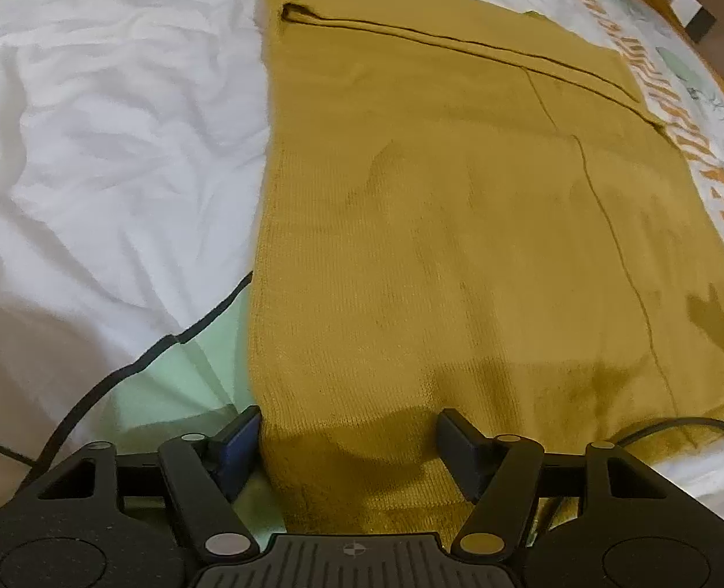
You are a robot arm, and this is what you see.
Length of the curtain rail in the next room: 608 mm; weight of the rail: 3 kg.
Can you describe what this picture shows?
A mustard-yellow piece of ribbed fabric lies spread over white bedding with green and orange patterns, with black gripper parts along the bottom edge.
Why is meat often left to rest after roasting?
Resting helps the meat keep its juices when it is cut.
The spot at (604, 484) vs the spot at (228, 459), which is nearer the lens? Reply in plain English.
Comparing the spot at (604, 484) and the spot at (228, 459), the smaller distance from the camera belongs to the spot at (604, 484).
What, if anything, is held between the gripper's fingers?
Nothing is clearly held
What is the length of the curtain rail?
608 mm
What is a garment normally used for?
Wearing on the body
